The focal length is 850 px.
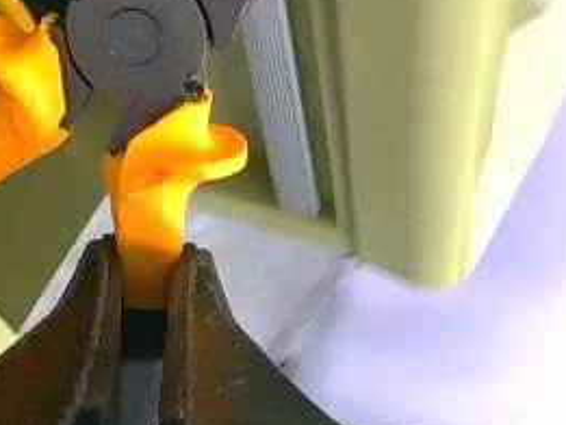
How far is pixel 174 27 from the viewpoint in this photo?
0.119 m

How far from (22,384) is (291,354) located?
31.32 inches

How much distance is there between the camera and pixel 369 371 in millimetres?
1030

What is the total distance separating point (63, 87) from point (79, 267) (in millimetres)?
27

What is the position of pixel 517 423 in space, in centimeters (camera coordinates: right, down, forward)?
(25.4, 23.1, 97.4)

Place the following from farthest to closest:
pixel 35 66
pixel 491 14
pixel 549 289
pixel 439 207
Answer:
pixel 549 289 > pixel 439 207 > pixel 491 14 > pixel 35 66

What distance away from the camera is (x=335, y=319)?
1010mm

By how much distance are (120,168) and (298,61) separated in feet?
0.295

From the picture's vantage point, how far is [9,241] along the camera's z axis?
26.3cm

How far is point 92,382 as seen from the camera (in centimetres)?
8.6

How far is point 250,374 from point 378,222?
0.154m

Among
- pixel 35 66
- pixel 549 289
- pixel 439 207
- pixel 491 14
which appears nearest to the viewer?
pixel 35 66

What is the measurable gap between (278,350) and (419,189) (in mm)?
618

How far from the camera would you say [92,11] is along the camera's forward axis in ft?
0.383

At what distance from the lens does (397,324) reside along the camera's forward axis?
98.8 centimetres

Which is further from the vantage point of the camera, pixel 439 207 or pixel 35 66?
pixel 439 207

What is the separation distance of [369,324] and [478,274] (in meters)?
0.148

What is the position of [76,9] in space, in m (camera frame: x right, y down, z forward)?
(-0.029, -0.029, 0.116)

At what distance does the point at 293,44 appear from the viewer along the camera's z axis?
20.0cm

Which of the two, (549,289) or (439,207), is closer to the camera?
(439,207)

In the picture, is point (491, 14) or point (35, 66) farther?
point (491, 14)

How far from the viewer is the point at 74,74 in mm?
120

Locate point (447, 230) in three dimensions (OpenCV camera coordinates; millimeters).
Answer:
(44, 5, 235)
